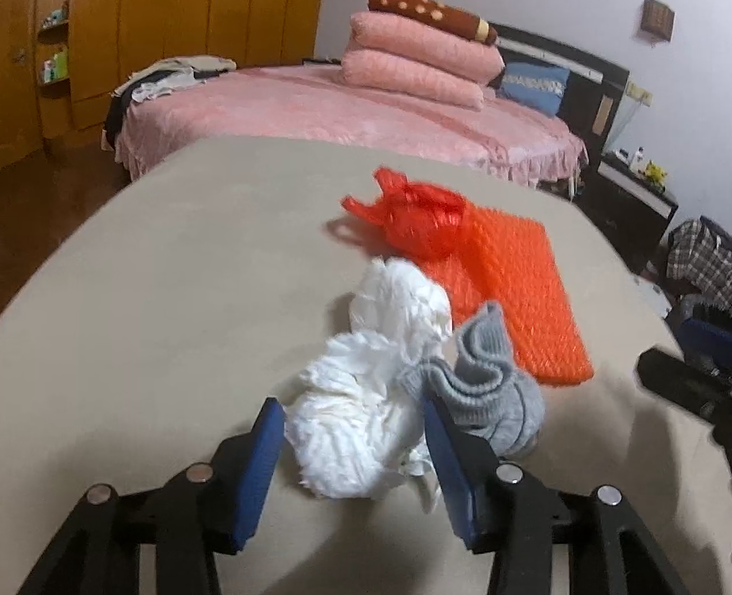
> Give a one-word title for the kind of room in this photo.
Bedroom
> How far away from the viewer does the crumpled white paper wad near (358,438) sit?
approximately 12.1 cm
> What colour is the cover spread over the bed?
Pink
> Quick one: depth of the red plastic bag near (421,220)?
approximately 22.2 cm
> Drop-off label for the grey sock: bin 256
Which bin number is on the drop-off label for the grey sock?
The label says bin 256.
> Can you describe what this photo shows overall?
A robot gripper reaches over a pale tabletop holding a few soft items, including a crumpled white bundle, a grey sock-like item and some orange-red material. Behind the table is a bedroom with a bed, a nightstand and wooden cabinet doors.
